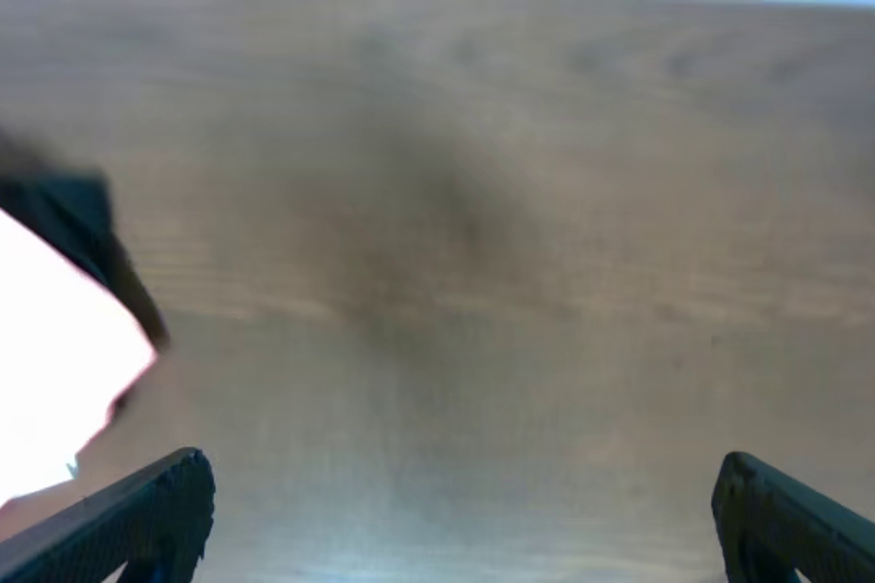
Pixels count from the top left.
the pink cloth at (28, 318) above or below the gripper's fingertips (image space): above
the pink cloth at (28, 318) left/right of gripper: left
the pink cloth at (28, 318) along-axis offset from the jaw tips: 20.8 cm
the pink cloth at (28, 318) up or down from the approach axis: down
